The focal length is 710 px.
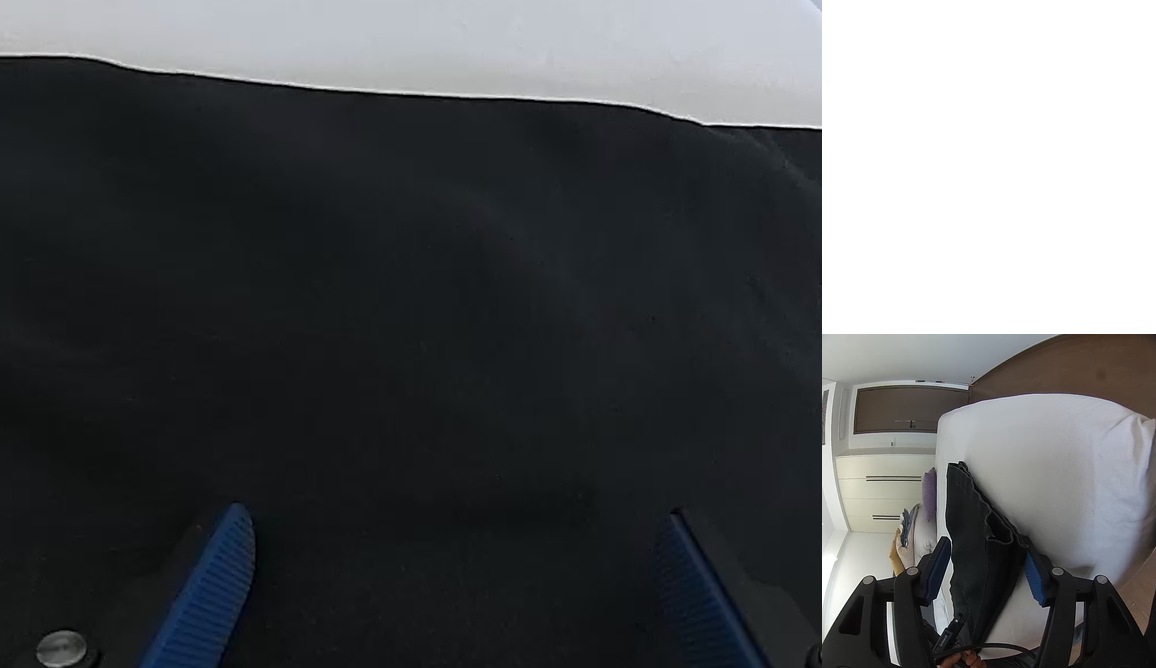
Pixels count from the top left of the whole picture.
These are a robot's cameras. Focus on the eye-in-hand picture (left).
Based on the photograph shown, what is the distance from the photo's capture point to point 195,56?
0.194 metres

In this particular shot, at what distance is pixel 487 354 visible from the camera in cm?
14.9

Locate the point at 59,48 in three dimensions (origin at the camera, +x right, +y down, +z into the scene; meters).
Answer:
(-0.107, -0.085, 0.184)

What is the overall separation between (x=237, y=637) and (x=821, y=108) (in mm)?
336

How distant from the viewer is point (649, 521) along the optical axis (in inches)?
5.36

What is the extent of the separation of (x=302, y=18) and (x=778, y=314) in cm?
17.5

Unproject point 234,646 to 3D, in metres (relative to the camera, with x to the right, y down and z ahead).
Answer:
(-0.029, 0.051, 0.107)

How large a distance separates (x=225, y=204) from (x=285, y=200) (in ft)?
0.046

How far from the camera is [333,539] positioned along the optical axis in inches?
4.80

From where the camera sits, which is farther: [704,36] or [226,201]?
[704,36]

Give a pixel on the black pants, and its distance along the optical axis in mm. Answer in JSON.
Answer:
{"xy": [338, 316], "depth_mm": 146}

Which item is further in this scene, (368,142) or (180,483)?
(368,142)

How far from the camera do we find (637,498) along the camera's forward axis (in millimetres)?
139

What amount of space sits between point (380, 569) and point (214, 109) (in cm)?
11.7

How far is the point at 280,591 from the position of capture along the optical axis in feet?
0.376

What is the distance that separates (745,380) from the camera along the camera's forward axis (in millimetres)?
164

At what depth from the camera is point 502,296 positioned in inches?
6.21

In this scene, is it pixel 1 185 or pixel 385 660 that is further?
pixel 1 185
